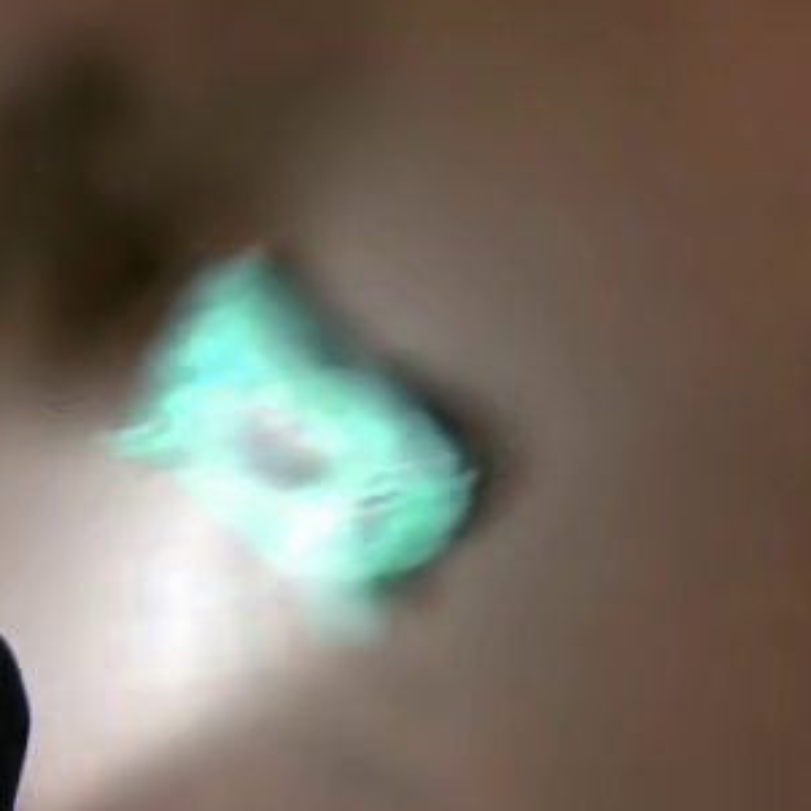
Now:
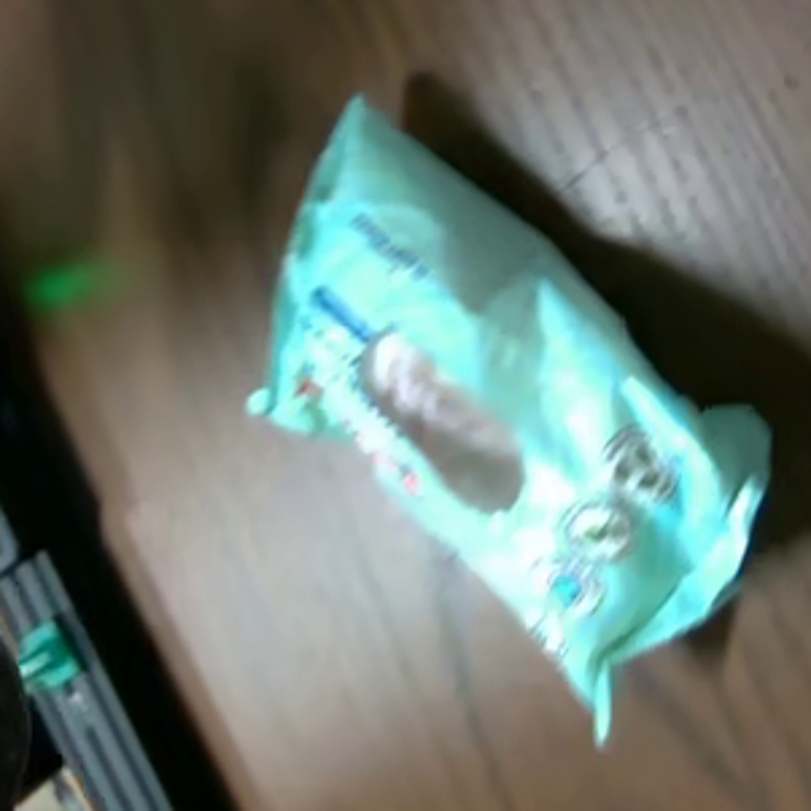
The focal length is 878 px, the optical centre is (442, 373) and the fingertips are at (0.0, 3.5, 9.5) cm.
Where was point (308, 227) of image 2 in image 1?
[187, 329]
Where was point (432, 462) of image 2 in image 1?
[267, 475]
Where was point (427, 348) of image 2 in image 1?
[281, 406]
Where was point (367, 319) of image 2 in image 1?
[240, 386]
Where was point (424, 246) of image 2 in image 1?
[280, 348]
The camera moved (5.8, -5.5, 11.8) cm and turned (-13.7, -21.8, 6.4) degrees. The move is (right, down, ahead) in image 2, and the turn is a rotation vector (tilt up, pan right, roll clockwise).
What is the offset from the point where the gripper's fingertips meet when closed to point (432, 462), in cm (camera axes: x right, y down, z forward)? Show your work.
Same point in image 1: (267, 475)
Lens distortion: small
With the camera's turn undone = (267, 475) rotated by (13.7, 21.8, -6.4) degrees = (607, 262)
Disparity in y = 262 - 462 = -200 px
Pixels from centre = 262 - 373 = -111 px
Depth = (focal length * move down - pixels from centre * move ahead) / disparity = (878 * (-5.5) - (-111) * 11.8) / (-200) = (-4829 - (-1309.8)) / (-200) = -3519.2 / (-200) = 17.6 cm
Right of the camera = (x - centre x) * depth / focal length = (432 - 442) * 17.6 / 878 = -0.2 cm
Down from the camera = (y - centre y) * depth / focal length = (462 - 373) * 17.6 / 878 = 1.8 cm
Offset = (right, down, depth) - fingertips = (-0.2, 1.8, 17.6) - (0.0, 3.5, 9.5) = (-0.2, -1.7, 8.1) cm
Between the fingers? no
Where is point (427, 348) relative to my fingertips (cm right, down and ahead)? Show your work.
Same point in image 1: (281, 406)
Lens distortion: small
With the camera's turn undone = (281, 406) rotated by (13.7, 21.8, -6.4) degrees = (613, 190)
Disparity in x = 613 - 427 = 186 px
Pixels from centre = 613 - 442 = 171 px
Depth = (focal length * move right - pixels from centre * move ahead) / disparity = (878 * 5.8 - 171 * 11.8) / 186 = (5092.4 - 2017.8) / 186 = 3074.6 / 186 = 16.5 cm
Right of the camera = (x - centre x) * depth / focal length = (427 - 442) * 16.5 / 878 = -0.3 cm
Down from the camera = (y - centre y) * depth / focal length = (348 - 373) * 16.5 / 878 = -0.5 cm
Offset = (right, down, depth) - fingertips = (-0.3, -0.5, 16.5) - (0.0, 3.5, 9.5) = (-0.3, -4.0, 7.0) cm
Between the fingers? no
